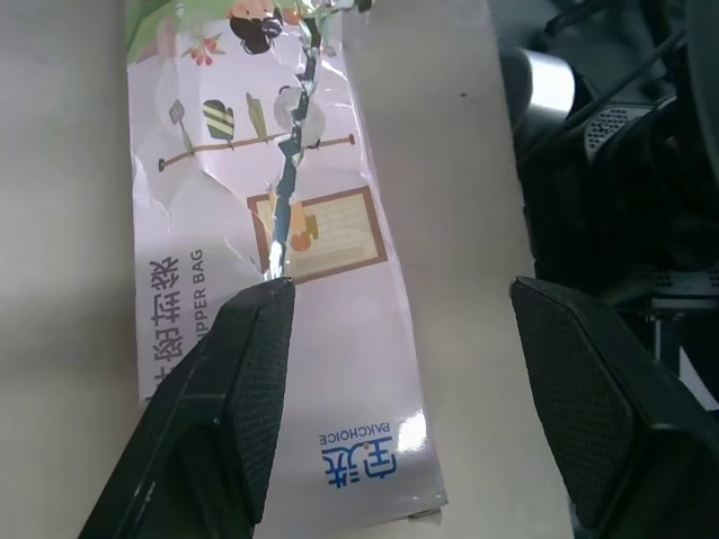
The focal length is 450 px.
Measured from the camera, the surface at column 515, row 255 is 0.147 meters away.
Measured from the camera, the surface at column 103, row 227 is 0.129 meters away.
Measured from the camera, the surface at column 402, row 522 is 0.109 meters away.
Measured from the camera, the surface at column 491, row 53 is 0.177 meters away.
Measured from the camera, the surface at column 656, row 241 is 0.241 meters away.
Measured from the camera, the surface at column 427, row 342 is 0.129 meters away.
